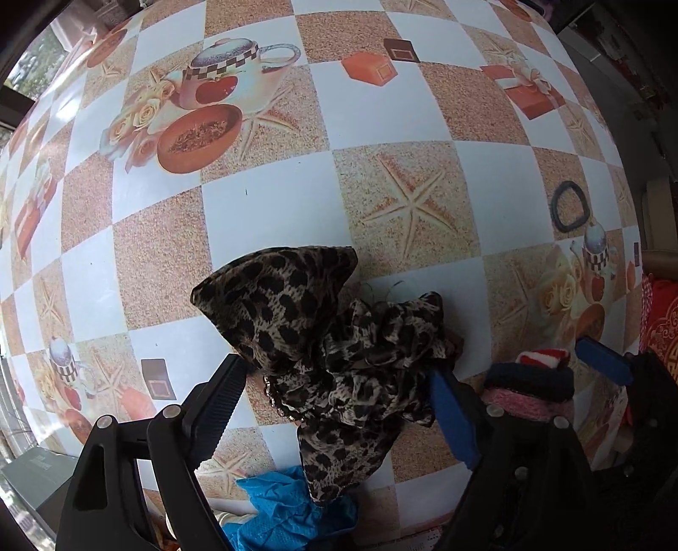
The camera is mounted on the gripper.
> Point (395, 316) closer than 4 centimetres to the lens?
no
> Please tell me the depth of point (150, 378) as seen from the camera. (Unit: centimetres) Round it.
Estimated at 11 centimetres.
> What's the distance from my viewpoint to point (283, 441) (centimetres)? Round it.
Estimated at 12 centimetres.
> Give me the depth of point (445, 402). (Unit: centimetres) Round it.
Roughly 8 centimetres from the viewpoint.
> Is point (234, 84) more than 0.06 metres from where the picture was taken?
yes
